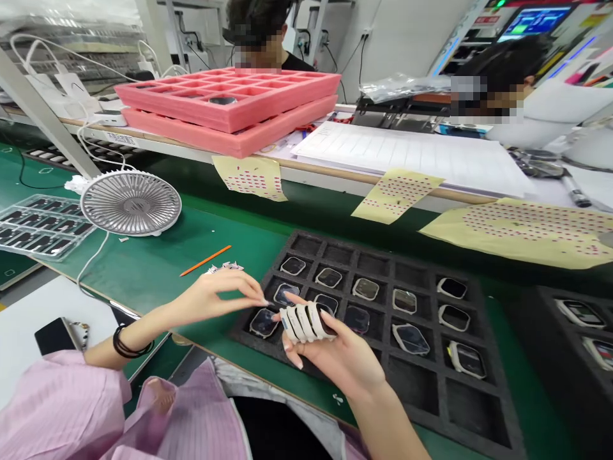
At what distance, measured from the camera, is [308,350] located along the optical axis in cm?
26.0

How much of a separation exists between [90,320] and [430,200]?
85.0cm

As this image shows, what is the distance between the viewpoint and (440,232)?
1.293ft

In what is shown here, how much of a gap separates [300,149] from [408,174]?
0.532 ft

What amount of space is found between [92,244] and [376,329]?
2.094ft

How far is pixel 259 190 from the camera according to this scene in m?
0.406

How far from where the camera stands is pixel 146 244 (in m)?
0.406

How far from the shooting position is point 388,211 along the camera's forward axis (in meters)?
0.373

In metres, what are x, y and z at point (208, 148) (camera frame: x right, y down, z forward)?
(-0.164, -0.185, 0.316)

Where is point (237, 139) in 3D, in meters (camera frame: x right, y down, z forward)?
(-0.102, -0.180, 0.289)

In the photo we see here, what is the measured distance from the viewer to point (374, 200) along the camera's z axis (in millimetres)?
364

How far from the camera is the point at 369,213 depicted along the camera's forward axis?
1.251 feet

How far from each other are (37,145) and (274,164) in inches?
45.16

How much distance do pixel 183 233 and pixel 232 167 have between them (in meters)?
0.255

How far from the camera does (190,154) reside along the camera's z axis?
35.4 cm

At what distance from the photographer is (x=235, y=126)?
0.960 feet

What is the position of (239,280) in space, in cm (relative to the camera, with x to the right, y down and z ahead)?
(-8.2, 8.2, 23.7)
